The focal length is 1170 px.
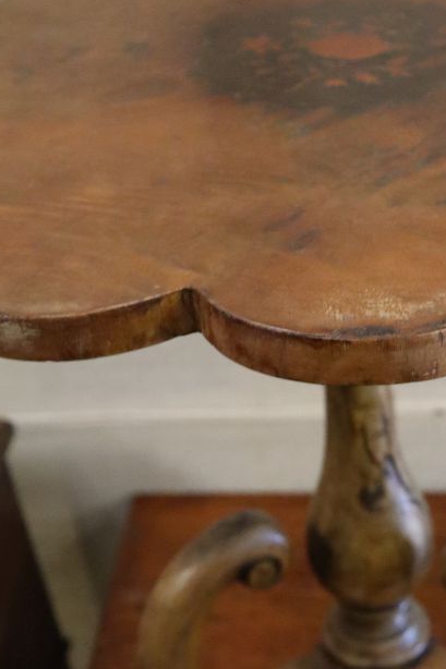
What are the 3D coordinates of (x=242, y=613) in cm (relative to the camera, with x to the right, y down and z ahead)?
(2, 26, 108)

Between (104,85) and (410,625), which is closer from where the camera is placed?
(104,85)

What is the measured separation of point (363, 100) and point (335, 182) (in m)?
0.09

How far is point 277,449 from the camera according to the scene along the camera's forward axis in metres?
1.21

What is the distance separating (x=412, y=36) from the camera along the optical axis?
682mm

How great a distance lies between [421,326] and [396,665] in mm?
427

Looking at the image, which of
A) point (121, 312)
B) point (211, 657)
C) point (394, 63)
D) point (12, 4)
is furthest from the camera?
point (211, 657)

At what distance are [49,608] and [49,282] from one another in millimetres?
793

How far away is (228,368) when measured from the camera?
1160 mm

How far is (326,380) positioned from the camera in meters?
0.47

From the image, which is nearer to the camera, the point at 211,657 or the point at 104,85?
the point at 104,85

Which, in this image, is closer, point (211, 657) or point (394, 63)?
point (394, 63)

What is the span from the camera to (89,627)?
1.42 meters

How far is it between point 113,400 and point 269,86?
606 millimetres

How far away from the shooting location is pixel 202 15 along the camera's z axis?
2.46 feet

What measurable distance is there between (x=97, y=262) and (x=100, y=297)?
0.03 metres

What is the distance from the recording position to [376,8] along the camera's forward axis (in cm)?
72

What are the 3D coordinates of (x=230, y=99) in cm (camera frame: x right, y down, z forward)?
(1, -12, 64)

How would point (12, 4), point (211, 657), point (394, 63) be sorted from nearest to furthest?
1. point (394, 63)
2. point (12, 4)
3. point (211, 657)

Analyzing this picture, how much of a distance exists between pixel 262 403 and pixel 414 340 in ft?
2.42

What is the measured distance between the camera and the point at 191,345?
3.79 feet

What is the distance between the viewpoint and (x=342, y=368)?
0.46m

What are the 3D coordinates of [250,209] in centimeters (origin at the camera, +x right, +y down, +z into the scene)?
(1, -6, 54)
